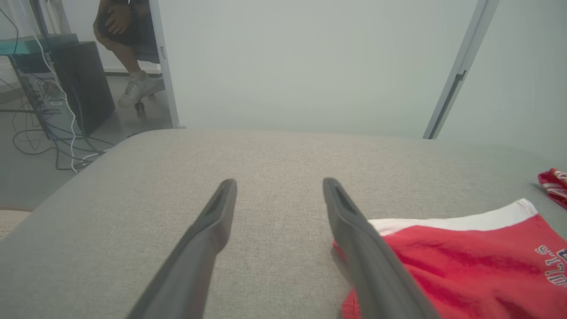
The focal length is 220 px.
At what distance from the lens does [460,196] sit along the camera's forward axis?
0.33 metres

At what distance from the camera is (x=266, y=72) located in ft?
2.39

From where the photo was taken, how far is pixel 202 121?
82.3cm

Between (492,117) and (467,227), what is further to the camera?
(492,117)

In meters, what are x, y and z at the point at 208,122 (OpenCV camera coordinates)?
(-0.282, -0.172, 0.828)

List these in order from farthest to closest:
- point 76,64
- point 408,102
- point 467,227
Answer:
point 76,64
point 408,102
point 467,227

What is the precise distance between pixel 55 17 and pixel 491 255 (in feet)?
11.62

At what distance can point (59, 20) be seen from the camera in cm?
209.5

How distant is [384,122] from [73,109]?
1.43 metres

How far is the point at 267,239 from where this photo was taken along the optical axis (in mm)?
250

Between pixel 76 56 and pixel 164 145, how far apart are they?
3.822 feet

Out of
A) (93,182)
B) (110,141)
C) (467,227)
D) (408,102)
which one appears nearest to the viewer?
(467,227)

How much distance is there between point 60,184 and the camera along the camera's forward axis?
908 millimetres

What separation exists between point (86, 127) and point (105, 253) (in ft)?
4.81

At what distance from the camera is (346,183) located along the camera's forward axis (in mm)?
340

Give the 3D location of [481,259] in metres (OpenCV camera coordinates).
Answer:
(0.199, 0.092, 0.207)

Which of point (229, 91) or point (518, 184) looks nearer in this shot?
point (518, 184)

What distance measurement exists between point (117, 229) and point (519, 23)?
3.863 feet

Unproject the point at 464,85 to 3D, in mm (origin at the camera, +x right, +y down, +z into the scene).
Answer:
(650, -297, 753)

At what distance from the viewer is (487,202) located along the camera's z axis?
0.32 m

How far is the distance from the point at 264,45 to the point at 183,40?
25.7cm

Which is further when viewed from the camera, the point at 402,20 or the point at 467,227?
the point at 402,20

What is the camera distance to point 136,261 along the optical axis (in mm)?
221
